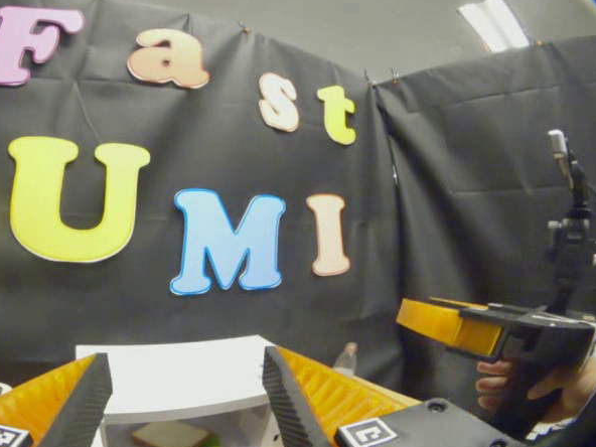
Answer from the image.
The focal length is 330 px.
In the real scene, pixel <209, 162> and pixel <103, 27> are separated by 59 centimetres, point to point.
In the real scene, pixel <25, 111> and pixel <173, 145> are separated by 41 centimetres, point to point.
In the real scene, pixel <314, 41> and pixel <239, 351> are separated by 168 centimetres, point to point.
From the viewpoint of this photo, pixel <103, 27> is 66 centimetres away.
